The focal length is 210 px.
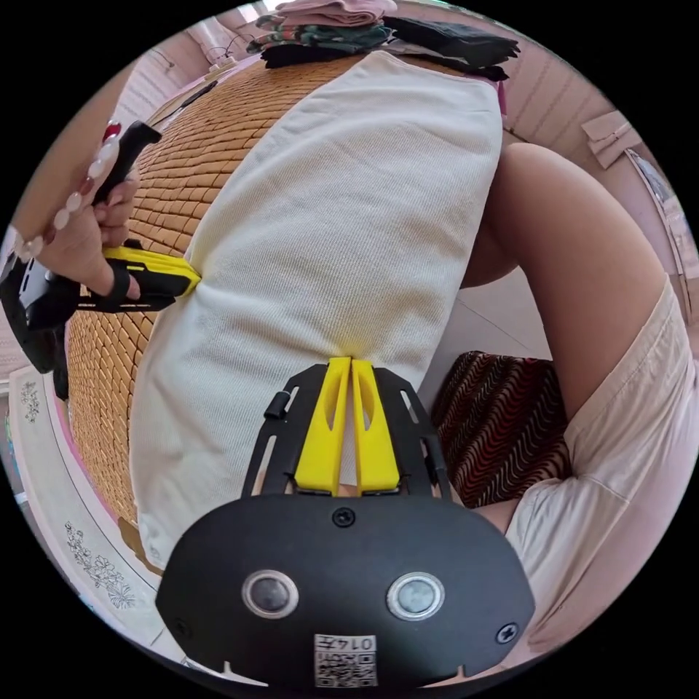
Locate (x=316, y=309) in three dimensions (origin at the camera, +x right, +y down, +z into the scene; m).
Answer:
(-0.023, -0.031, 0.131)

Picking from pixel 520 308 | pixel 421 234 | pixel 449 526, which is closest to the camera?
pixel 449 526

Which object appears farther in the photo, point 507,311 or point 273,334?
point 507,311

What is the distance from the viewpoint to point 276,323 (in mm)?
132

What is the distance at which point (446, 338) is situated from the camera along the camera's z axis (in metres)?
0.63

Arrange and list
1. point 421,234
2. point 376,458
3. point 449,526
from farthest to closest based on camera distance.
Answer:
1. point 421,234
2. point 376,458
3. point 449,526

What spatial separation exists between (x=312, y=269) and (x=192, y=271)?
0.404 ft

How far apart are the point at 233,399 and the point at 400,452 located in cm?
12.7

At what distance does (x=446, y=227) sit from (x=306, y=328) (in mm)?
126

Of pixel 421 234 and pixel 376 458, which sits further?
pixel 421 234

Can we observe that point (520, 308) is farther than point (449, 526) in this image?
Yes

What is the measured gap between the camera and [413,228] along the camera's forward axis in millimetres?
124

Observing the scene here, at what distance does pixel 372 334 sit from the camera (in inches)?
5.21

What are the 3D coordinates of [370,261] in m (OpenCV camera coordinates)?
(0.013, -0.062, 0.126)

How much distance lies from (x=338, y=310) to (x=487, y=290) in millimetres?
729

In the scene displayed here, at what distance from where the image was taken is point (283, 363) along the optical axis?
5.30 inches

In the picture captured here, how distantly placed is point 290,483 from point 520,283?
0.94m

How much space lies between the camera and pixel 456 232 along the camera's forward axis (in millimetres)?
126

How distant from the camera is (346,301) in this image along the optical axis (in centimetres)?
12.8

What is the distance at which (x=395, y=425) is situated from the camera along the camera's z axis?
3.14 inches

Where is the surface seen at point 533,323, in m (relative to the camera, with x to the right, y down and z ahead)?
(0.710, -0.129, 0.606)

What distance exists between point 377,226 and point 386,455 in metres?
0.14

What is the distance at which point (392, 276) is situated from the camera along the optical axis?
12.6 centimetres
